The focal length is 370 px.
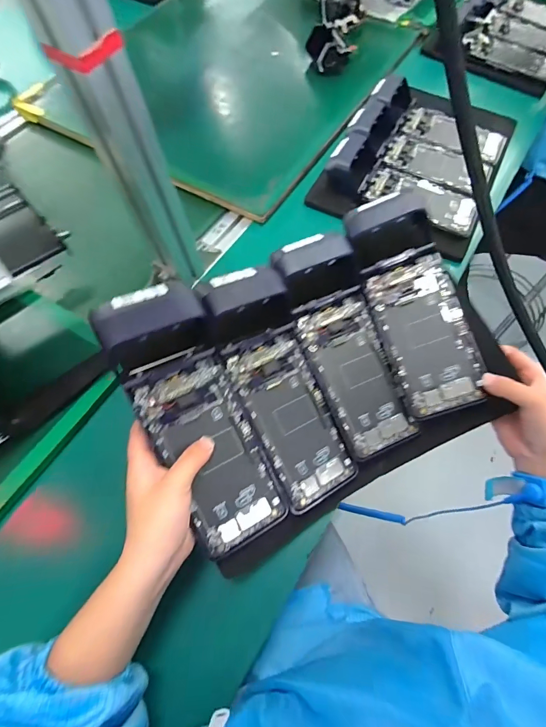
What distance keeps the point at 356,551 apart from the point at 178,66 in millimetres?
1634

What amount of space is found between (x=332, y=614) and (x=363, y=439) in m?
0.270

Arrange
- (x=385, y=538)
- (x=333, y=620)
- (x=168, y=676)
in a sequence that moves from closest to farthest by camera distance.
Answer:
(x=168, y=676) → (x=333, y=620) → (x=385, y=538)

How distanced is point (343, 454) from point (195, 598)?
0.632ft

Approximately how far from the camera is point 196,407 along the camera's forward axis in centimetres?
31.6

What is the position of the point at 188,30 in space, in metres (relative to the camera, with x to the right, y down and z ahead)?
(-0.222, -0.915, 1.081)

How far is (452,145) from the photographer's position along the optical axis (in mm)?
573

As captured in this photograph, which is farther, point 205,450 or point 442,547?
point 442,547

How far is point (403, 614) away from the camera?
96.9cm

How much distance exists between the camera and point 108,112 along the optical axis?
312 millimetres

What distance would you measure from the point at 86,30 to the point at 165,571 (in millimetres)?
382

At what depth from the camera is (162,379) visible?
0.315 meters

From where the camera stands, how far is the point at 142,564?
0.267 meters

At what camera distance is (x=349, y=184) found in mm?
556

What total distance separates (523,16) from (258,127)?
100.5 cm

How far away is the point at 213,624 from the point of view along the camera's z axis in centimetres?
33.3

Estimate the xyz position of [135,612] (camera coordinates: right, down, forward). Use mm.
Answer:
(-98, 182, 269)

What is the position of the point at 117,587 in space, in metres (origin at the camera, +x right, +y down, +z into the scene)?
(-0.108, 0.160, 0.265)

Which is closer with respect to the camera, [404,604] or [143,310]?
[143,310]

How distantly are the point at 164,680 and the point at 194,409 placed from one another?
0.236 metres

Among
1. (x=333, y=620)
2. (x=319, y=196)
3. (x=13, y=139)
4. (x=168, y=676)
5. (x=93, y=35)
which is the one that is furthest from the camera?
(x=13, y=139)

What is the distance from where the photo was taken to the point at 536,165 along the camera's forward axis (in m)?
0.732
